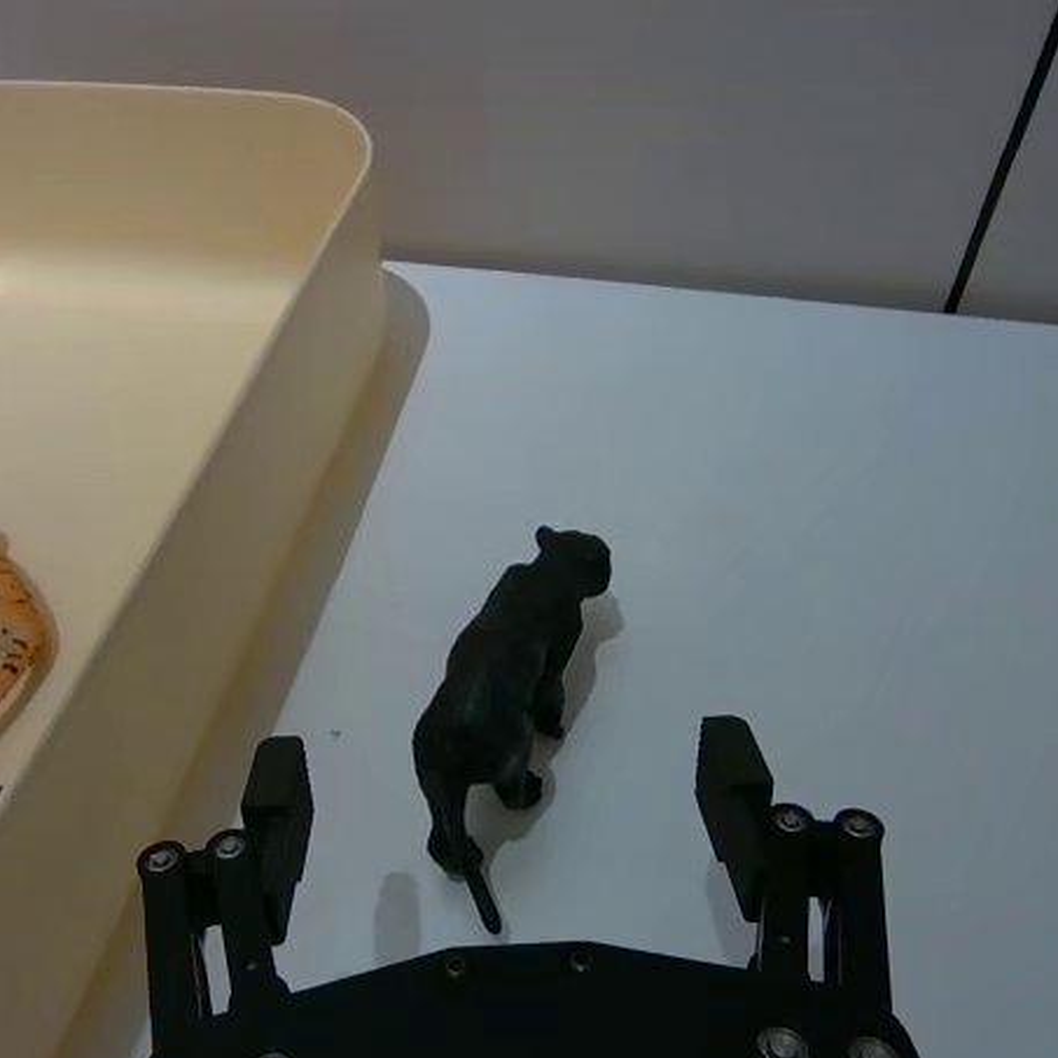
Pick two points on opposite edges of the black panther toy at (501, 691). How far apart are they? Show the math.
True span: about 9.0 cm
Edges: (444, 871), (553, 531)
Apparent span = sqrt((553 - 444)^2 + (871 - 531)^2) = 357 px
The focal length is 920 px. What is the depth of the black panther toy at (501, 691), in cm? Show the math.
Distance from the camera = focal length * true span / apparent span = 920 * 9.0 / 357 = 23.2 cm
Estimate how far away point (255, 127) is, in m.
0.331
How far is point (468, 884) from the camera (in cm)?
21.8
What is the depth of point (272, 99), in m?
0.322
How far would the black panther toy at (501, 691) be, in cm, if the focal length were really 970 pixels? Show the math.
Distance from the camera = focal length * true span / apparent span = 970 * 9.0 / 357 = 24.5 cm
